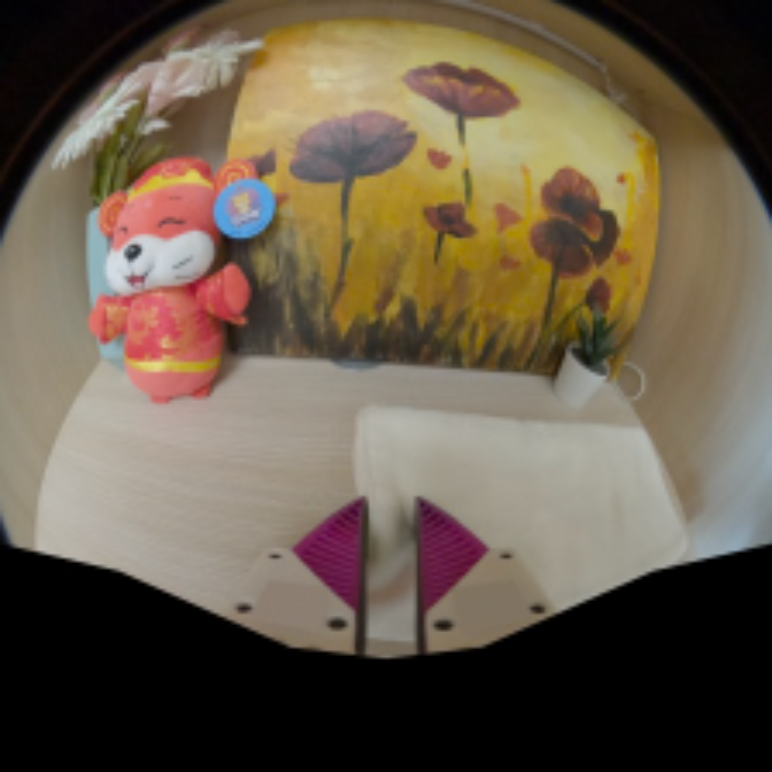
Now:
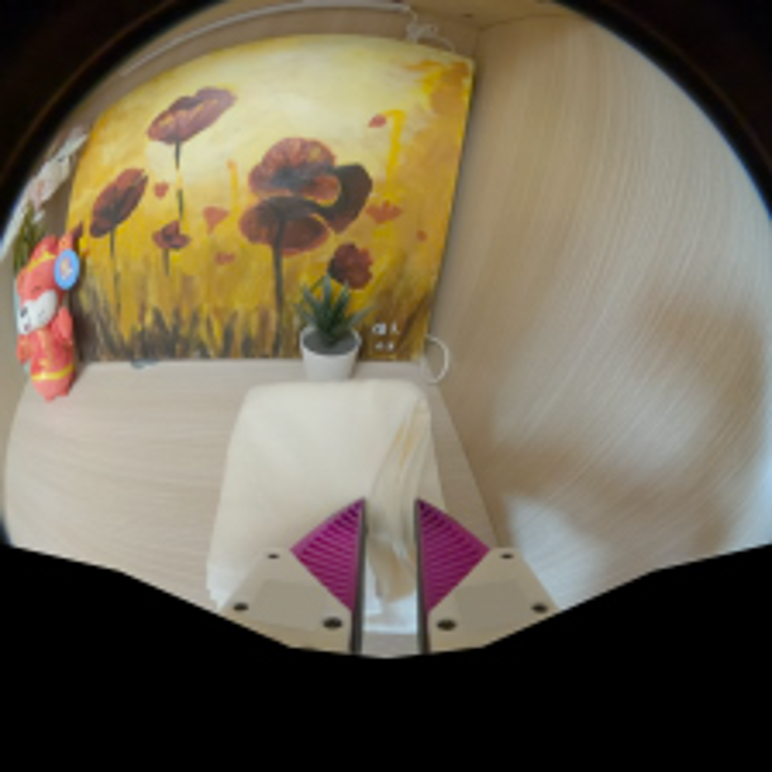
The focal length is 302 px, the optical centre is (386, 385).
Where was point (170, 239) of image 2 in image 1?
[449, 222]
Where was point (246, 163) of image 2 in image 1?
[539, 175]
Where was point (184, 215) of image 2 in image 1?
[471, 201]
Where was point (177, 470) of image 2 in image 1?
[486, 493]
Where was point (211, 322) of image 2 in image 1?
[478, 327]
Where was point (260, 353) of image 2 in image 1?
[513, 366]
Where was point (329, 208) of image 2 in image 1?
[594, 244]
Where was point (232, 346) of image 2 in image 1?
[490, 356]
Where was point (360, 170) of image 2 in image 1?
[613, 217]
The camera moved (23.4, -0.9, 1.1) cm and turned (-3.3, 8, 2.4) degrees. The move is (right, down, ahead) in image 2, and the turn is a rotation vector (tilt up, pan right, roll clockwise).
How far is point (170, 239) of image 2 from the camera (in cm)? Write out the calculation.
Match in image 1: (449, 222)
Lens distortion: too large to triangulate
Estimated depth ≈ 21.5 cm
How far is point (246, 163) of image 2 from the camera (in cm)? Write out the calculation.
Match in image 1: (539, 175)
Lens distortion: too large to triangulate
Estimated depth ≈ 19.6 cm
